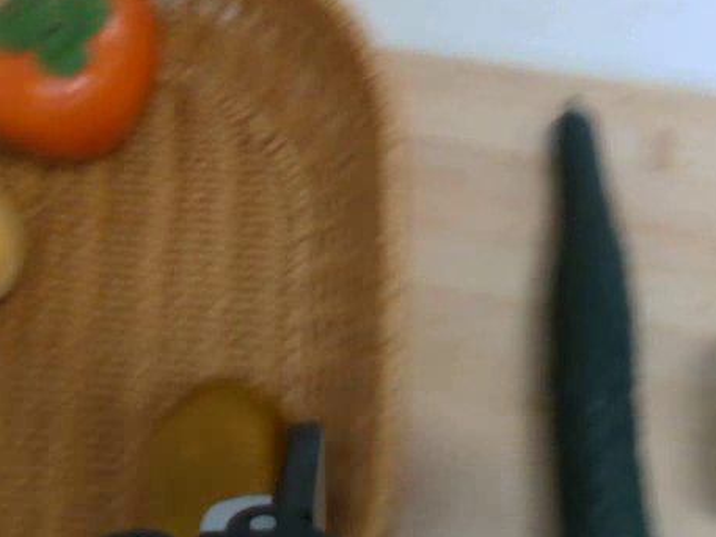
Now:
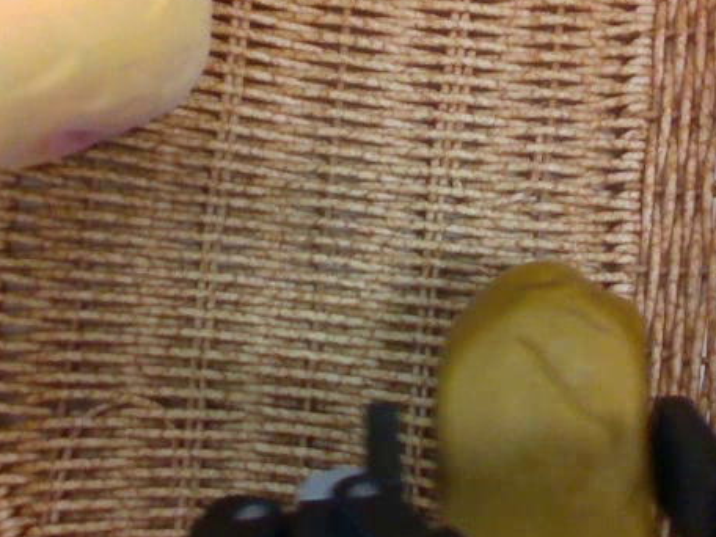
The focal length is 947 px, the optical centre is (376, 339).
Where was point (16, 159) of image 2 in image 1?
out of view
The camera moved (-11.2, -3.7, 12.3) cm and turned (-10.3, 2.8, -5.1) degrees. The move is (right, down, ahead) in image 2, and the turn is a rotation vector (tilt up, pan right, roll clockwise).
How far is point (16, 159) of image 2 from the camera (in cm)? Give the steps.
Match in image 1: out of view, so can't triangulate
Depth by eye ≈ 21.4 cm
